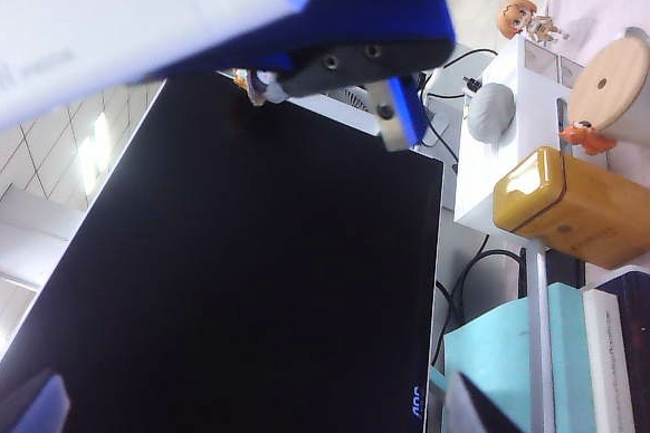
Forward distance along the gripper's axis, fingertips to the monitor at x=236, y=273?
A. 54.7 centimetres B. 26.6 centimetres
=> B
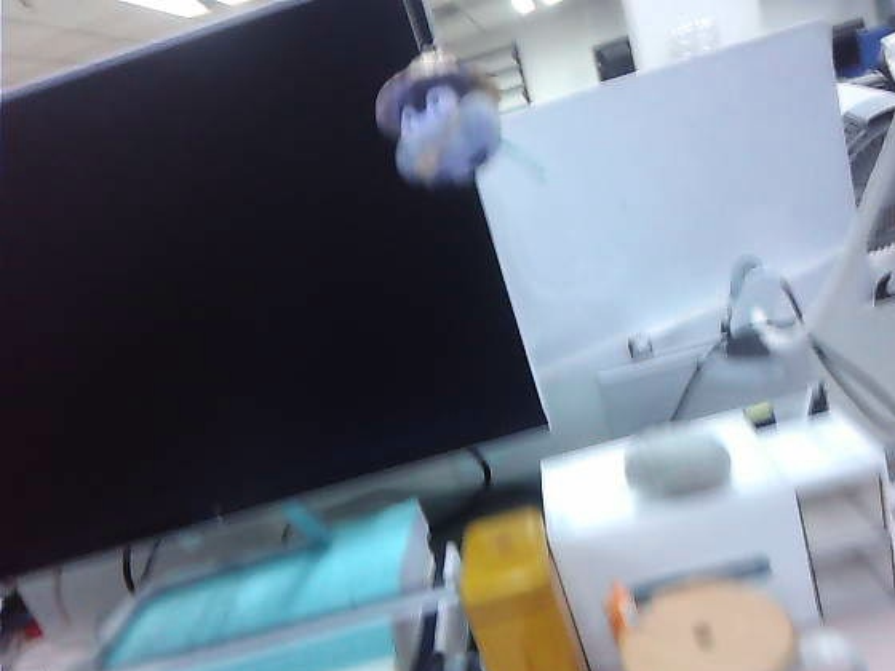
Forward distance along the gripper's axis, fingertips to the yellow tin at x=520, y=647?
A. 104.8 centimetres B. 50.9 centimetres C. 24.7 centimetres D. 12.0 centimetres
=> C
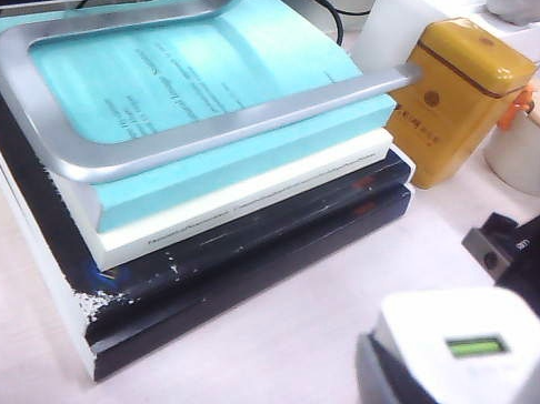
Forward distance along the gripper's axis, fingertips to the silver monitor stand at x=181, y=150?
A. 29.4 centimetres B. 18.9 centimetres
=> B
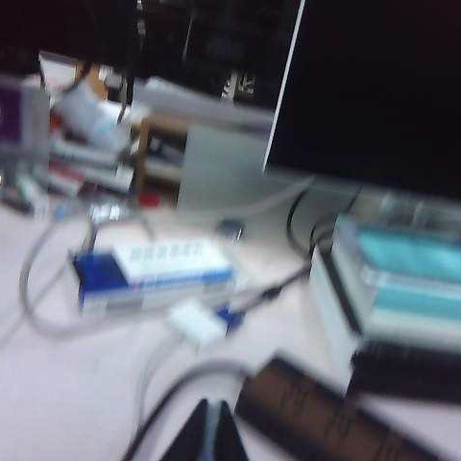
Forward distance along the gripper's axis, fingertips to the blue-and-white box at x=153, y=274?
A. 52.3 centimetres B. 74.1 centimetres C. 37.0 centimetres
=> C
